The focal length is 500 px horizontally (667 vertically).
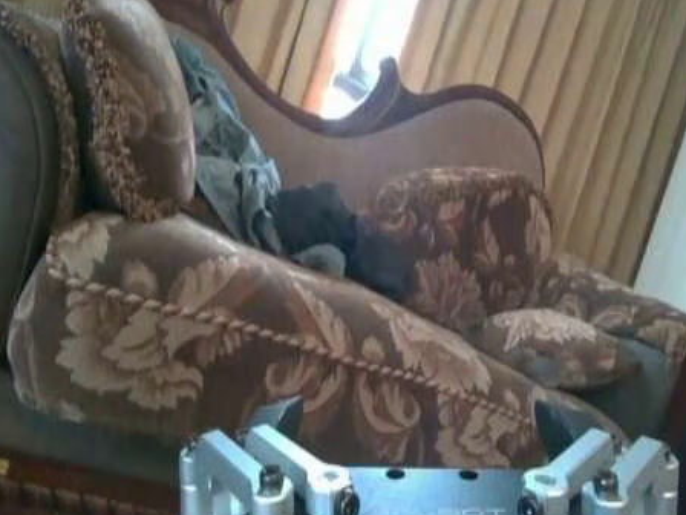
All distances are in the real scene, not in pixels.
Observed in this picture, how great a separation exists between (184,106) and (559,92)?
2382 mm

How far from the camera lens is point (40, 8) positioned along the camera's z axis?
190.0 centimetres

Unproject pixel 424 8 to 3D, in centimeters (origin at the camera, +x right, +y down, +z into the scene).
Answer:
(40.2, -91.1, 238.9)

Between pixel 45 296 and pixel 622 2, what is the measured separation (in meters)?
3.04

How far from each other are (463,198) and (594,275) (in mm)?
518

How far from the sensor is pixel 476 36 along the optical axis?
8.156 ft

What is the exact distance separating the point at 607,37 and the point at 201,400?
9.309 ft

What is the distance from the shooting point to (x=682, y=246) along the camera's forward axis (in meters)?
2.53

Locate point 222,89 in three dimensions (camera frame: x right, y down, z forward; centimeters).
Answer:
(-34.6, -36.8, 149.4)

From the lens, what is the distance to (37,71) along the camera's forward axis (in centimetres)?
74.5

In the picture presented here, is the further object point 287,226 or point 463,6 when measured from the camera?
point 463,6

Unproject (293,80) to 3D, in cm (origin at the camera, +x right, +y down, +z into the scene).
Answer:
(-21.0, -57.8, 219.7)

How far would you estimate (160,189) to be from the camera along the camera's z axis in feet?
2.86

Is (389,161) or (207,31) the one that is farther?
(389,161)

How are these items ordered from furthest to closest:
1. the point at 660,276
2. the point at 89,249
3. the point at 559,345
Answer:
1. the point at 660,276
2. the point at 559,345
3. the point at 89,249

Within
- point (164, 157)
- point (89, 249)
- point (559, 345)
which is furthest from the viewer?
point (559, 345)

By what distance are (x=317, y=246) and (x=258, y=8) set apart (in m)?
1.17

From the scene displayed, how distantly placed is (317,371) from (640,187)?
3074 mm

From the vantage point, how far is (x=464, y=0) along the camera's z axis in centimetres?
243.2

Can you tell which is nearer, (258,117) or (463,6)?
(258,117)

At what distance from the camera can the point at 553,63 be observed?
2.65 m

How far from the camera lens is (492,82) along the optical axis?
255.9 cm

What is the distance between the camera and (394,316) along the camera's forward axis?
1008 mm
